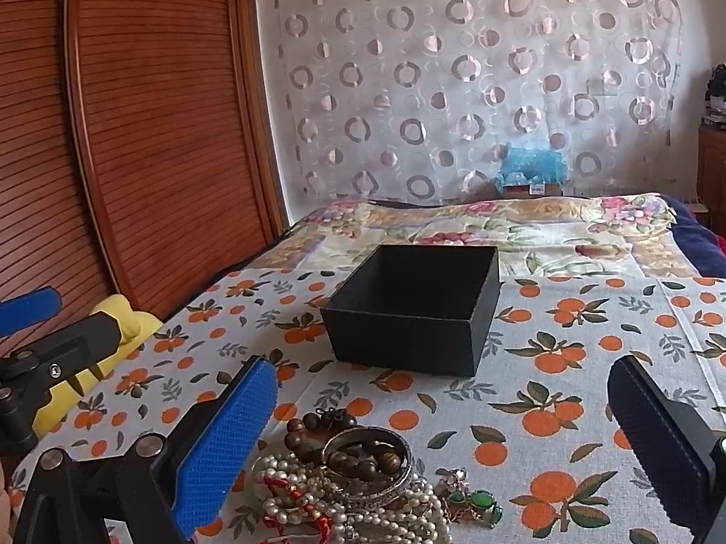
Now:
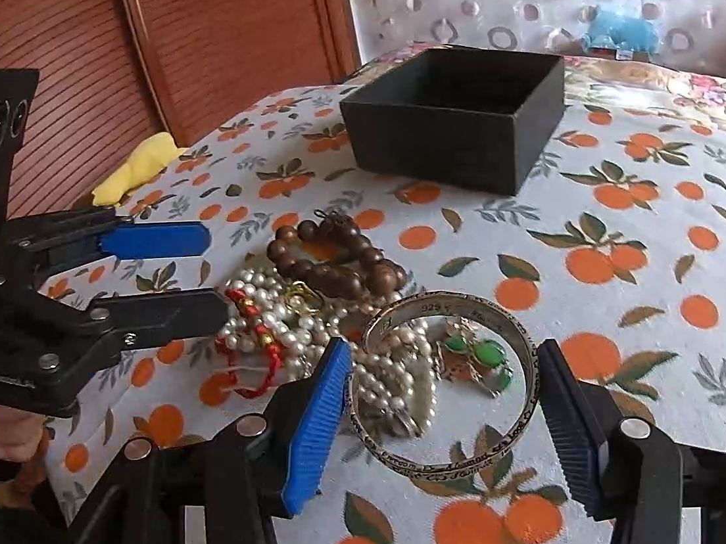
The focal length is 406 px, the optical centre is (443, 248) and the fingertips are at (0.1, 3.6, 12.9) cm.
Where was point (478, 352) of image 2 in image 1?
[474, 500]
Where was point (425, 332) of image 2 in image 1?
[434, 493]
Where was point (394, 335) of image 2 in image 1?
[413, 498]
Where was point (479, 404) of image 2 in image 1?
[483, 534]
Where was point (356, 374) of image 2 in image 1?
[392, 529]
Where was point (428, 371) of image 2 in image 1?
[441, 519]
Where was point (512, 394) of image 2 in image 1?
[504, 523]
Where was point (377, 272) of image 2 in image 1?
[385, 458]
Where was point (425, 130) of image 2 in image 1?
[399, 335]
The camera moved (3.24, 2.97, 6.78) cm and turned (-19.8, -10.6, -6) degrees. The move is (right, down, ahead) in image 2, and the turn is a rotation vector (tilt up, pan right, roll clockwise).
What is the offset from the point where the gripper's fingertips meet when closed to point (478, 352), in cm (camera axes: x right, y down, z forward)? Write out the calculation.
In image 1: (474, 500)
Lens distortion: large, but it has little effect on this depth
Corrected for the turn = (474, 500) rotated by (19.8, 10.6, 6) degrees = (525, 343)
Parallax in x = 525 - 478 = 47 px
Pixels from centre = 525 - 443 = 82 px
Depth = (focal length · move right - pixels from centre · move ahead) / parallax = (406 · 3.24 - 82 · 6.78) / 47 = (1315.44 - 555.96) / 47 = 759.48 / 47 = 16.2 cm
Right of the camera = (x - centre x) · depth / focal length = (478 - 443) · 16.2 / 406 = 1.4 cm
Down from the camera = (y - centre y) · depth / focal length = (352 - 248) · 16.2 / 406 = 4.1 cm
Offset = (right, down, depth) - fingertips = (1.4, 4.1, 16.2) - (0.1, 3.6, 12.9) = (1.3, 0.5, 3.3) cm
Between the fingers? no
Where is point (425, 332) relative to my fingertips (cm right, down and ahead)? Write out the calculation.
In image 1: (434, 493)
Lens distortion: too large to triangulate
Estimated depth ≈ 17.3 cm
Right of the camera = (x - centre x) · depth / focal length = (425 - 443) · 17.3 / 406 = -0.8 cm
Down from the camera = (y - centre y) · depth / focal length = (332 - 248) · 17.3 / 406 = 3.6 cm
Offset = (right, down, depth) - fingertips = (-0.8, 3.6, 17.3) - (0.1, 3.6, 12.9) = (-0.9, 0.0, 4.4) cm
Between the fingers? no
